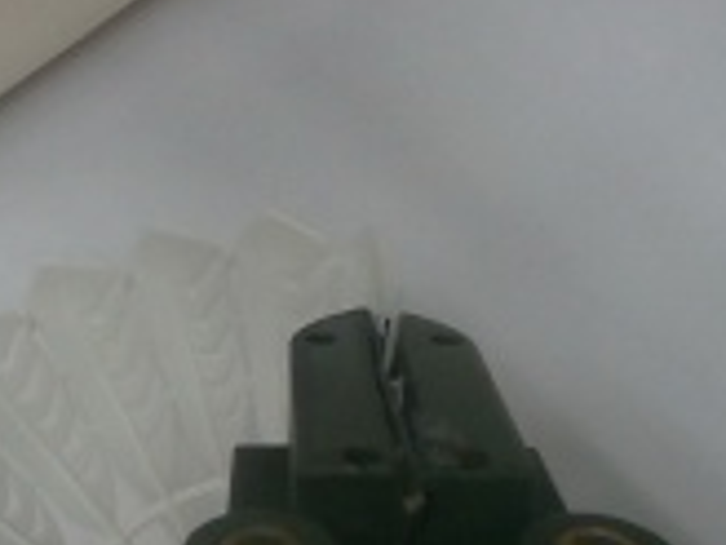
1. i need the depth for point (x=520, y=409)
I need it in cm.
Approximately 16.9 cm.
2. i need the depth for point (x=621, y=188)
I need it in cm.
Approximately 18.8 cm.
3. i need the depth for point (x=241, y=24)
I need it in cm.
Approximately 20.9 cm.
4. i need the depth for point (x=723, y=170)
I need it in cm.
Approximately 18.9 cm.
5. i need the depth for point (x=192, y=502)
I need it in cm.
Approximately 16.0 cm.
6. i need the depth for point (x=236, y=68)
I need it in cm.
Approximately 20.4 cm.
